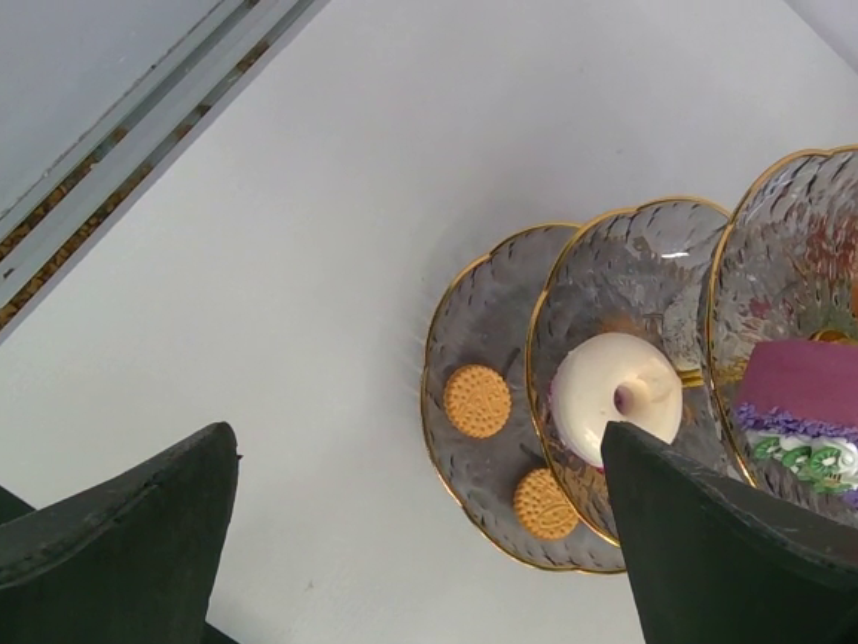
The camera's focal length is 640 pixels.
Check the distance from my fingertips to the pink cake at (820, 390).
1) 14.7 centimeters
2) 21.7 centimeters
1)
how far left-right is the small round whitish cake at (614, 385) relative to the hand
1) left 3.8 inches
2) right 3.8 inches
2)
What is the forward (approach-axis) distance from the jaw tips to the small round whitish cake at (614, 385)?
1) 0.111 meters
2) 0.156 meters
1)
